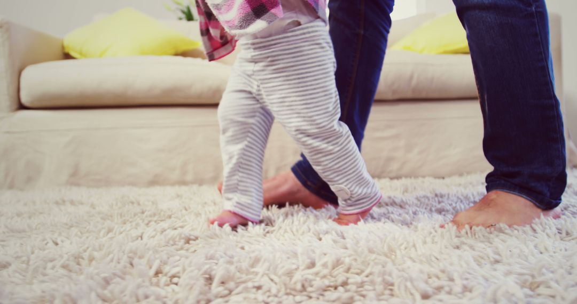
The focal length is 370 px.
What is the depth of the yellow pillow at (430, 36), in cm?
148.3
